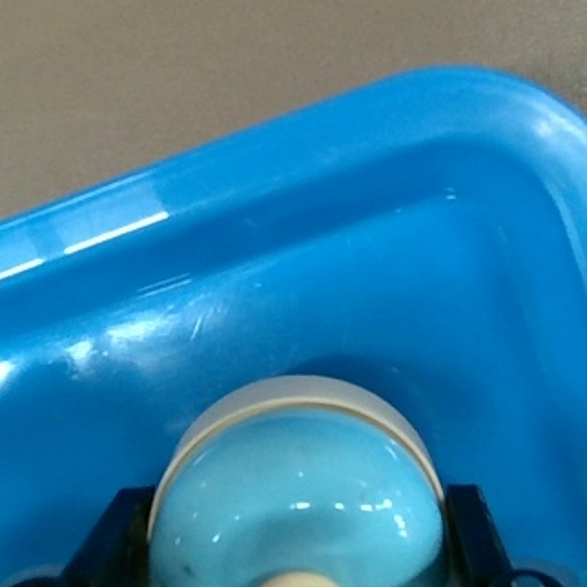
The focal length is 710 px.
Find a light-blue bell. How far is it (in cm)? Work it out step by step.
Location: (305, 474)
Endpoints: (148, 534), (445, 534)
Size in pixels = 445 − 148 = 297 px
Real size ≈ 5.6 cm
Depth = focal length × real size ÷ size in pixels = 710 × 5.6 ÷ 297 = 13.4 cm
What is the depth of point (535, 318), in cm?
16.0
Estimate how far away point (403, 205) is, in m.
0.16
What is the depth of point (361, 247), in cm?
16.8
